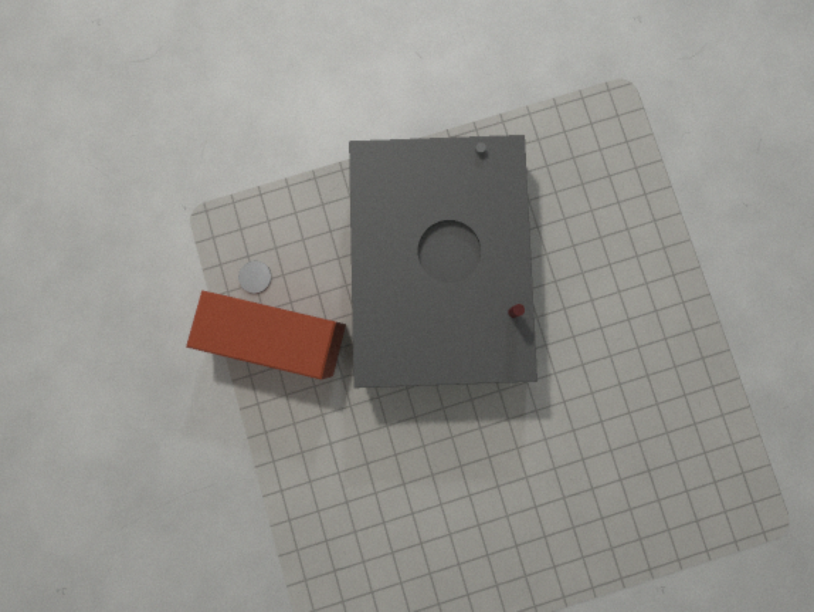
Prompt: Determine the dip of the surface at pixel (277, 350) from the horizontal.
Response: 0 degrees

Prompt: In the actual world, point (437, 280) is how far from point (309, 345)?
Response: 9 cm

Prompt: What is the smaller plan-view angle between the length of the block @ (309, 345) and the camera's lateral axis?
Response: 14 degrees

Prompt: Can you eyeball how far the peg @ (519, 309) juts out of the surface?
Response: 3 cm

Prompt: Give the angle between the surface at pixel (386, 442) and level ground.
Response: 0 degrees

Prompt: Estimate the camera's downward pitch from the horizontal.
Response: 85 degrees

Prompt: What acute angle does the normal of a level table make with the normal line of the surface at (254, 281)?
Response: 0 degrees

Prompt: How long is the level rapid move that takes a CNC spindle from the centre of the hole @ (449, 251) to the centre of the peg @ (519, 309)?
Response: 5 cm

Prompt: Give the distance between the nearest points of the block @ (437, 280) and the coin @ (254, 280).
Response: 6 cm

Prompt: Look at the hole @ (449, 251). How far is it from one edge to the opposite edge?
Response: 4 cm

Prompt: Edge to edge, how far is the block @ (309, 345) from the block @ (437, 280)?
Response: 1 cm

